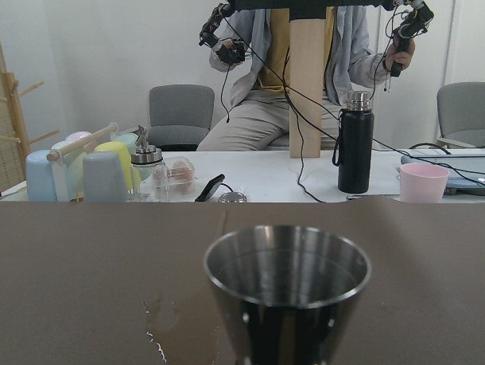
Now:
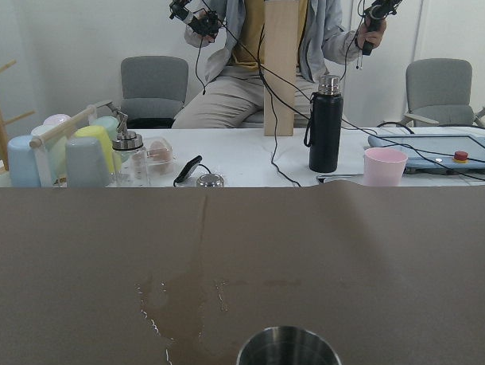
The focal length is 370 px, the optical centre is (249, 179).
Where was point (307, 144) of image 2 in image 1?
[335, 163]
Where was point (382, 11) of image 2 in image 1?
[411, 30]
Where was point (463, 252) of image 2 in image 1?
out of view
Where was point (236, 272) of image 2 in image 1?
hidden
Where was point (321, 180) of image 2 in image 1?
[352, 199]
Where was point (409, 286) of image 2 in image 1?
[466, 312]
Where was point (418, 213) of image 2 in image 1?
[468, 231]
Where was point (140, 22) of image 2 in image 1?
[168, 53]
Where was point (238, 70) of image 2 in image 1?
[264, 94]
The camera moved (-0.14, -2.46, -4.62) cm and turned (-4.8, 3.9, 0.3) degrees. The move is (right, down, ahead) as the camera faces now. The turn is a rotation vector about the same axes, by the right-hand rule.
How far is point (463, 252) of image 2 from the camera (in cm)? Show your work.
Match in image 1: out of view, so can't triangulate
Estimated depth ~ 43.4 cm
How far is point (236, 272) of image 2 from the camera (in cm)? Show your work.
Match in image 1: hidden, so can't triangulate
Estimated depth ~ 40.4 cm
